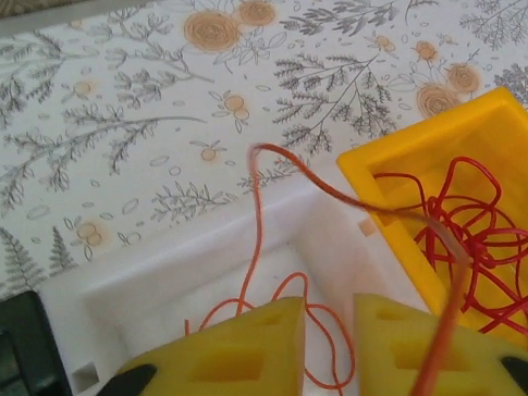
[INFO] the floral table cover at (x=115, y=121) left-right relation to gripper: left
[INFO] L/R of the white tray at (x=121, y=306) w.r.t. gripper: left
[INFO] jaw tips to the floral table cover forward along the approach axis: 6.8 inches
